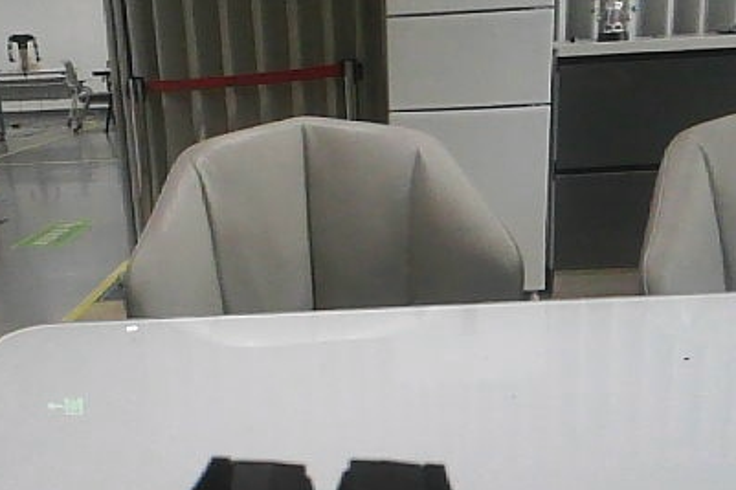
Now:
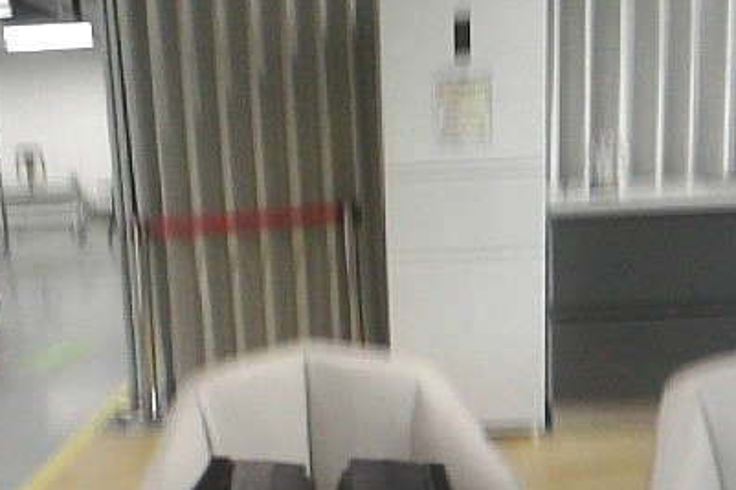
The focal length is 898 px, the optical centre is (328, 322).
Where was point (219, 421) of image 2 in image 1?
[217, 189]
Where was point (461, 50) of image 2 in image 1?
out of view
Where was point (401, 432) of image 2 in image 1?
[400, 195]
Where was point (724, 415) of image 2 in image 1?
[726, 160]
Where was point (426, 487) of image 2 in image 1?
on the gripper
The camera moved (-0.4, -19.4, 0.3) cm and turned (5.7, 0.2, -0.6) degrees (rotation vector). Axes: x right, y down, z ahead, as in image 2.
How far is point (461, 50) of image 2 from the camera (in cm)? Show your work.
Match in image 1: out of view, so can't triangulate
Depth ≈ 310.3 cm
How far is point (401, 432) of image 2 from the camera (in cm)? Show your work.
Match in image 1: (400, 195)
Lens distortion: small
Without the rotation = (400, 195) rotated by (-5.7, -0.2, 0.6) degrees = (397, 286)
Parallax in y = 286 - 432 = -146 px
Pixels from centre = 286 - 322 = -36 px
Depth = (focal length × move down - pixels from centre × move ahead) / parallax = (898 × (-19.4) - (-36) × 0.3) / (-146) = (-17421.2 - (-10.8)) / (-146) = -17410.4 / (-146) = 119.2 cm
